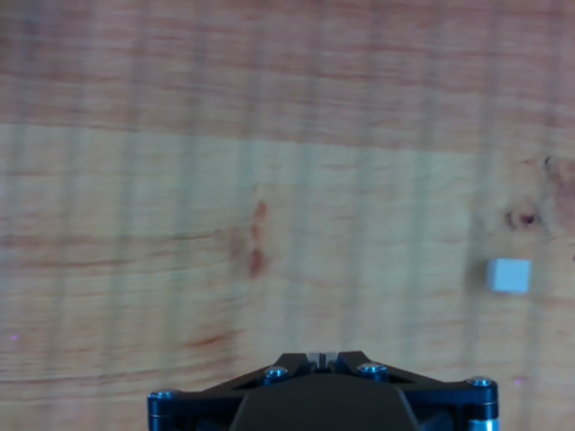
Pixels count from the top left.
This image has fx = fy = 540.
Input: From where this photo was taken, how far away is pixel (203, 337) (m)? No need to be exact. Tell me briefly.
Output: Along the camera's viewing axis, pixel (203, 337) is 0.37 metres out.
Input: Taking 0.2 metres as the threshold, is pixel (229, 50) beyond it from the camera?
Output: yes
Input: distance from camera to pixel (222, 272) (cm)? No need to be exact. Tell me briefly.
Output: Relative to the camera, pixel (222, 272) sits at a depth of 37 centimetres.
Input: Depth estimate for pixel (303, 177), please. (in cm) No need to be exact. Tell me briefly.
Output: The range from the camera to pixel (303, 177) is 37 centimetres.
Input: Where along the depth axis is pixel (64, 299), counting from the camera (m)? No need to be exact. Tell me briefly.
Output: From the lens, pixel (64, 299) is about 0.38 metres away.
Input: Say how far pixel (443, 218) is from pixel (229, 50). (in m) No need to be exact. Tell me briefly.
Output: Taking depth into account, pixel (443, 218) and pixel (229, 50) are 0.19 metres apart.
